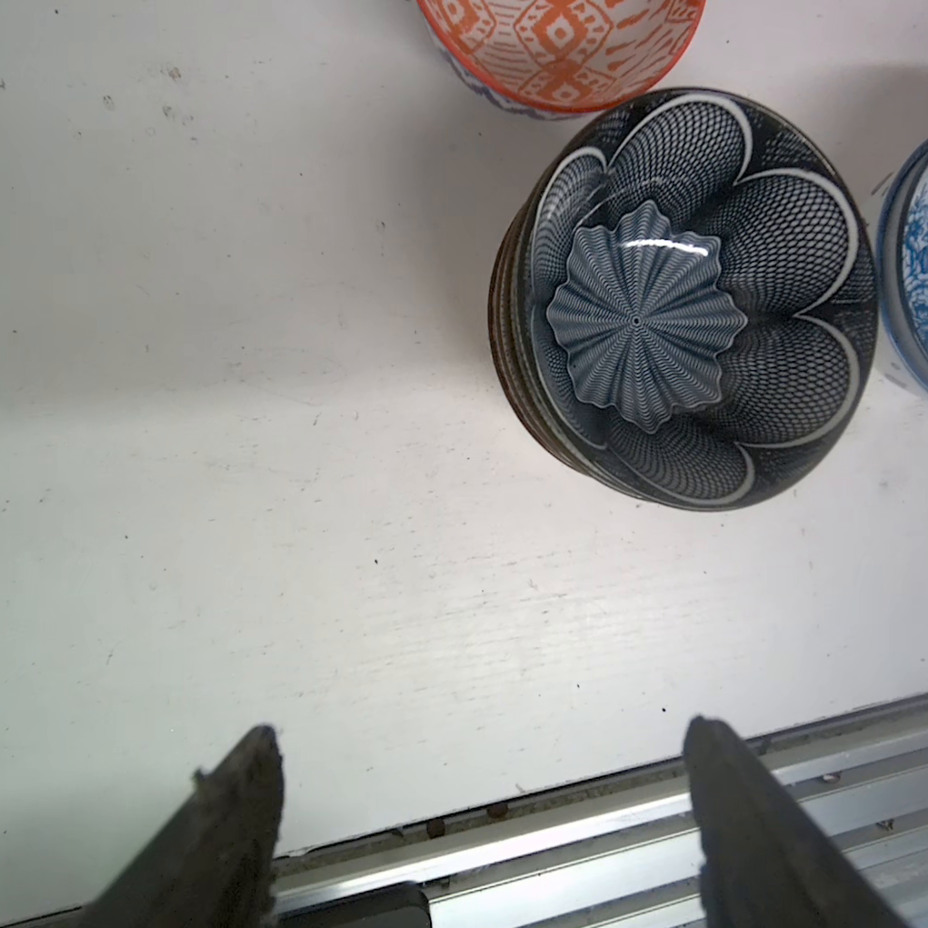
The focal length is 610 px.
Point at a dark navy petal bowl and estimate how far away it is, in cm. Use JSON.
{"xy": [682, 300], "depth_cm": 22.0}
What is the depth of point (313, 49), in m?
0.256
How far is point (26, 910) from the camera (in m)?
0.236
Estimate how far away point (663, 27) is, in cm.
24.2
